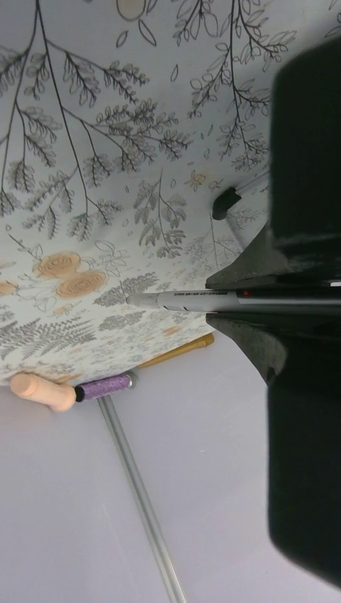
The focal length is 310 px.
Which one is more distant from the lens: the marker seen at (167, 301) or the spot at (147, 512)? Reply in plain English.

Measured from the camera, the farther of the marker seen at (167, 301) and the spot at (147, 512) is the spot at (147, 512).

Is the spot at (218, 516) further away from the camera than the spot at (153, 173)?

yes

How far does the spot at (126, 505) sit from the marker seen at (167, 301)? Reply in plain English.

The spot at (126, 505) lies at a distance from the marker seen at (167, 301) of about 728 mm.

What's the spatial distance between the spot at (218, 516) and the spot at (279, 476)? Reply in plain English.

A straight line from the spot at (218, 516) to the spot at (279, 476) would be 927 mm long.

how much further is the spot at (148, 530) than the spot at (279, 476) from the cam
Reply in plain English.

Relative to the camera, the spot at (148, 530) is deeper than the spot at (279, 476) by 726 mm.

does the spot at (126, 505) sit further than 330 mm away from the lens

yes

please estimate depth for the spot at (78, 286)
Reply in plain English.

The spot at (78, 286) lies at roughly 235 mm from the camera.

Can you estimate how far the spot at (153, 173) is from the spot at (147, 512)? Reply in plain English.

The distance of the spot at (147, 512) from the spot at (153, 173) is about 878 mm.

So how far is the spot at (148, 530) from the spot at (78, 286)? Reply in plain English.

Measured point to point, the spot at (148, 530) and the spot at (78, 286) are 788 mm apart.

